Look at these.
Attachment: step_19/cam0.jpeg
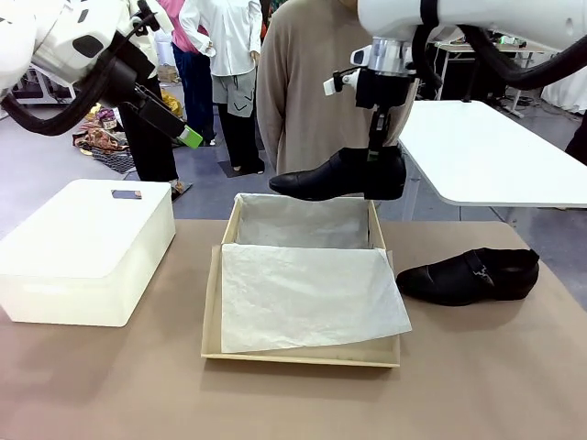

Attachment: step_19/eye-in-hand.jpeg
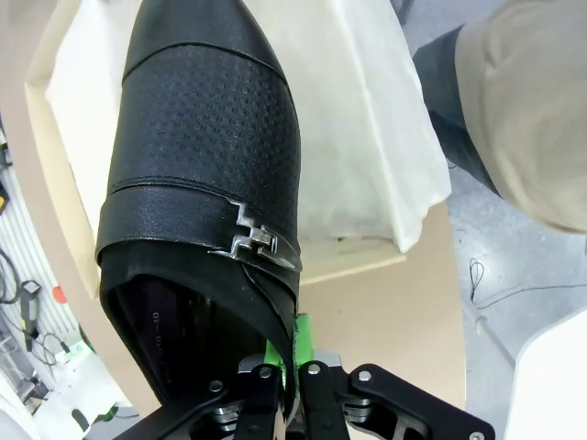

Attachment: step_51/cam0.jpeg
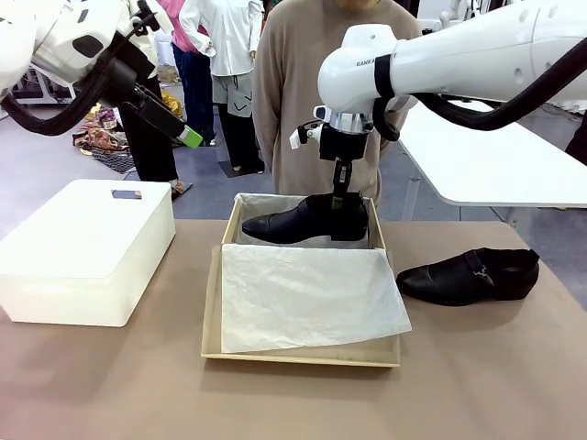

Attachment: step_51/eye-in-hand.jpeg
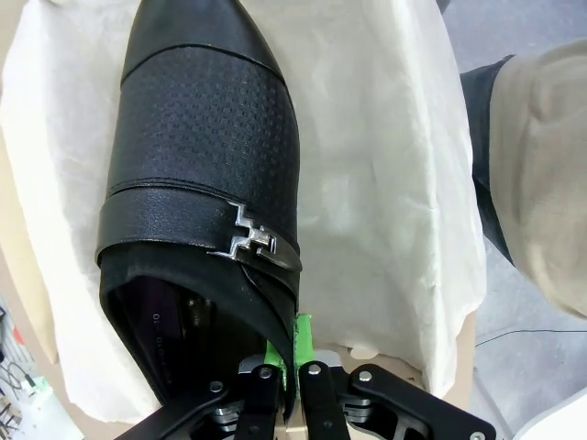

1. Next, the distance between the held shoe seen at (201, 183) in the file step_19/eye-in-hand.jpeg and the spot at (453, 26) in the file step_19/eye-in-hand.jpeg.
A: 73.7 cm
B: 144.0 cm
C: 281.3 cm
B
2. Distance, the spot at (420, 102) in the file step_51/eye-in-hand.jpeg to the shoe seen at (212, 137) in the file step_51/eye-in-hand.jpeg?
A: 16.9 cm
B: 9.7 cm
B
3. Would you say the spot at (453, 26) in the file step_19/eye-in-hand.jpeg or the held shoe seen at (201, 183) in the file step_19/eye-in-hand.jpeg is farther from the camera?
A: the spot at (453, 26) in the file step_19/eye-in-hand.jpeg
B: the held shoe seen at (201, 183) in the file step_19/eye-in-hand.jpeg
A
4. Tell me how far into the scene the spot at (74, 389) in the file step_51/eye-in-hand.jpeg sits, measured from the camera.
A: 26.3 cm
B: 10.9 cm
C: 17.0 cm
A
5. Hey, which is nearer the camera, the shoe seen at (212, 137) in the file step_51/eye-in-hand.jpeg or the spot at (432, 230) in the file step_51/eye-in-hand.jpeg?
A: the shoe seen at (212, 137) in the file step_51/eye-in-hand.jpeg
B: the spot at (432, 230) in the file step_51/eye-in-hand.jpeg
A
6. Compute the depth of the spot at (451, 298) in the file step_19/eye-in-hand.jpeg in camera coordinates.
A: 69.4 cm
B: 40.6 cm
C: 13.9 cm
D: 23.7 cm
B
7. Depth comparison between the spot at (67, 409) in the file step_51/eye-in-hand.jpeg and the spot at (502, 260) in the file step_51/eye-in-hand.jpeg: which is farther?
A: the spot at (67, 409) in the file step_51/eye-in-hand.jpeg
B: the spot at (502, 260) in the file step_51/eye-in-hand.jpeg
B
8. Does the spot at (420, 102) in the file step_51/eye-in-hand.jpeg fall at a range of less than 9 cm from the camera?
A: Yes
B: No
B
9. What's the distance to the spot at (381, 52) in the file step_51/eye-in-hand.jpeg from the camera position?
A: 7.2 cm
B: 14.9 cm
B
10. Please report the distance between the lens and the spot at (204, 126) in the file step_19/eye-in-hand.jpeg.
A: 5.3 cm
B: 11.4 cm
B
